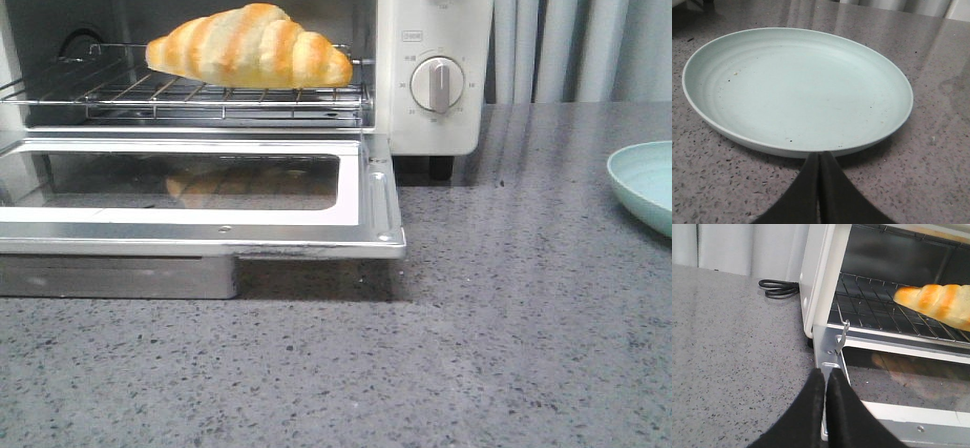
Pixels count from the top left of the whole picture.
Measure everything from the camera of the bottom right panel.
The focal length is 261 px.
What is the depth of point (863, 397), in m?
0.288
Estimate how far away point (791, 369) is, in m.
0.307
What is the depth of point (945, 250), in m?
0.472
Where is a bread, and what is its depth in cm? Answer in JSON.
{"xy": [949, 304], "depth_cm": 32.5}
